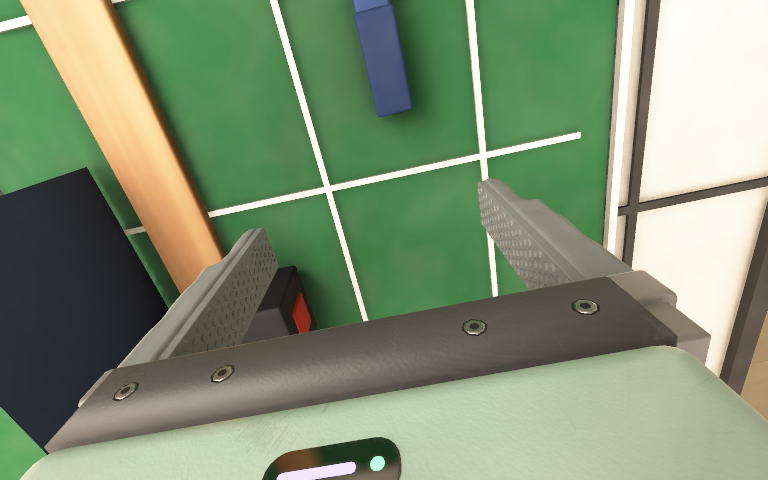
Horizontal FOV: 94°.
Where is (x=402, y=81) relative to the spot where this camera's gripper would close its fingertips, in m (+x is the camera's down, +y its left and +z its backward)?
(-0.075, -0.015, 0.000)

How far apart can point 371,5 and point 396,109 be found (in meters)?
0.049

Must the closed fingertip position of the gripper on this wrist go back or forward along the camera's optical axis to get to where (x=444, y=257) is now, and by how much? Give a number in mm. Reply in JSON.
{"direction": "forward", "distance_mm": 69}

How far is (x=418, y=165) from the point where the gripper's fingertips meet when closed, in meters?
0.063

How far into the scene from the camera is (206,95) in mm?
203

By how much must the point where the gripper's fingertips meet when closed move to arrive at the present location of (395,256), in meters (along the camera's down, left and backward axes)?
(0.019, -0.014, -0.067)

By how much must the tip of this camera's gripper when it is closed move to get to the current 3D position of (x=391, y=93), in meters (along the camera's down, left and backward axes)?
(-0.070, -0.009, -0.003)

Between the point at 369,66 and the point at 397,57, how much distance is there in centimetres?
1.5

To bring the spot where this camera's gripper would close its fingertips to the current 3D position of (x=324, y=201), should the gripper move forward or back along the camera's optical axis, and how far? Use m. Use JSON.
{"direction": "forward", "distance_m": 0.048}

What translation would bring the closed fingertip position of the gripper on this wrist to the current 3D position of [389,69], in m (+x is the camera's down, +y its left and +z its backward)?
(-0.080, -0.008, 0.002)

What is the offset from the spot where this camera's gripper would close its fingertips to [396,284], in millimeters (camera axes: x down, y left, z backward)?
(40, -15, -77)

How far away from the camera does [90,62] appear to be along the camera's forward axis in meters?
0.186

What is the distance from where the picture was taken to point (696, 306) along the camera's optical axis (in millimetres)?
289

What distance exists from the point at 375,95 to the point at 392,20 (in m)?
0.035

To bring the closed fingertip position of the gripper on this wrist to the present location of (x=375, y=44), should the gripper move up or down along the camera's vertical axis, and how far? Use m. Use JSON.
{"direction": "up", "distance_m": 0.090}

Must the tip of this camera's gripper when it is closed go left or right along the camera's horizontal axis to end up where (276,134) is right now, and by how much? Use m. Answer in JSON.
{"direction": "left", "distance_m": 0.059}

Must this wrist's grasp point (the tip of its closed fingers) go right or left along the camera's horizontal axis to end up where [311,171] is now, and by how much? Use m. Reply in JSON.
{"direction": "left", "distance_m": 0.040}

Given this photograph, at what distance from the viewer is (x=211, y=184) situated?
0.225 meters

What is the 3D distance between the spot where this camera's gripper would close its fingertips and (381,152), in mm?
59

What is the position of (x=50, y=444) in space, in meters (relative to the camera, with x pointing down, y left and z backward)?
(0.037, 0.060, -0.064)
